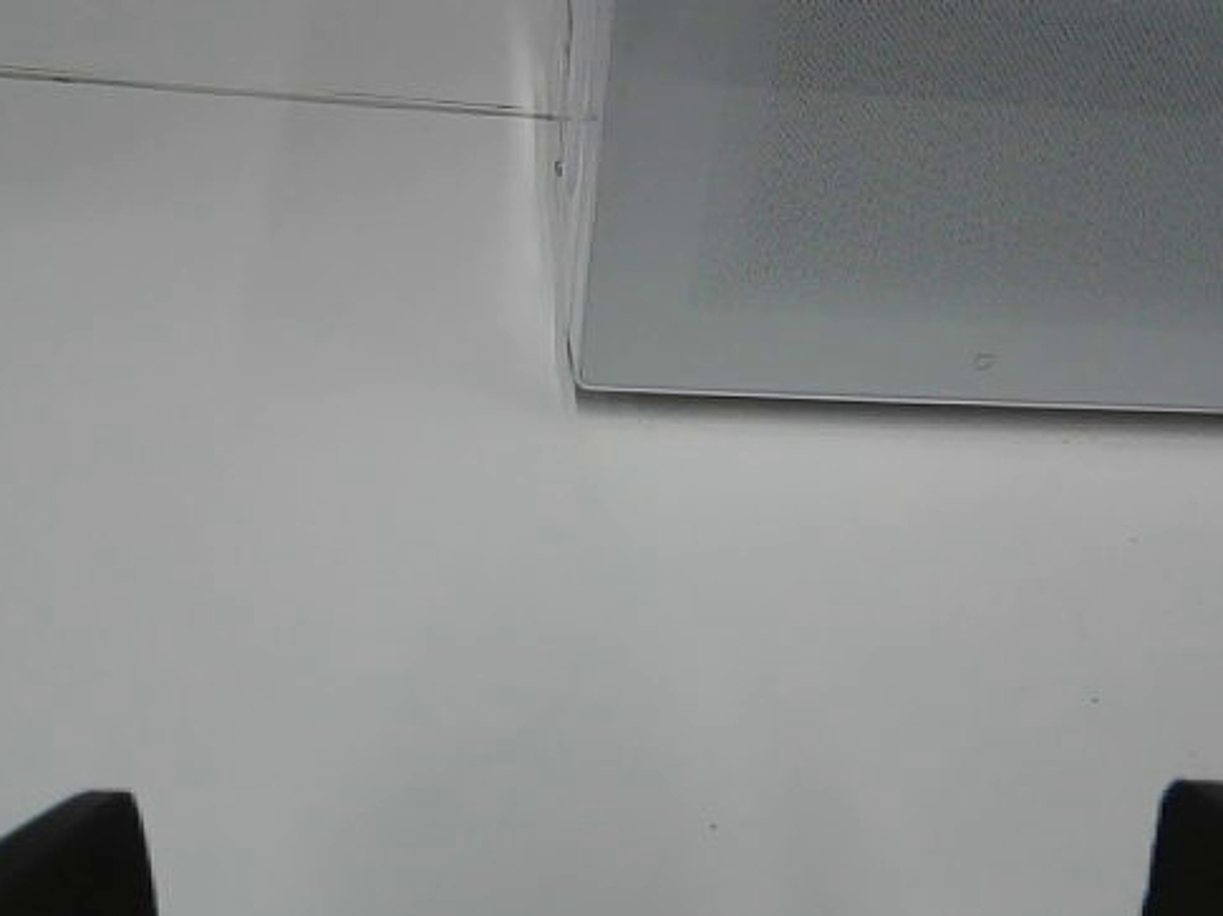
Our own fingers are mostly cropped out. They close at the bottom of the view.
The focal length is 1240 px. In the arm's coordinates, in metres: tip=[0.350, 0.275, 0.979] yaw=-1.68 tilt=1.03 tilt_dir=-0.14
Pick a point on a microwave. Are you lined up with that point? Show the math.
Microwave: pixel (1037, 203)
Where the gripper would land if lowered straight down: below the image
Offset right in the image ≈ 0.158 m
Offset up in the image ≈ 0.342 m
Image right, in the arm's axes = (cos(yaw), sin(yaw)) = (cos(-1.68), sin(-1.68)) = (-0.109, -0.994)
Image up, in the arm's axes = (-sin(yaw), cos(yaw)) = (0.994, -0.109)
Move = offset right × image right + offset up × image up = 0.158 × (-0.109, -0.994) + 0.342 × (0.994, -0.109) = (0.323, -0.194) m
Target = tip + move = (0.350, 0.275) + (0.323, -0.194) = (0.673, 0.081) m
Length of the move = √(0.323² + (-0.194)²) = 0.377 m
Lined up (within 0.02 m)? 0.377 ≥ 0.02, so no
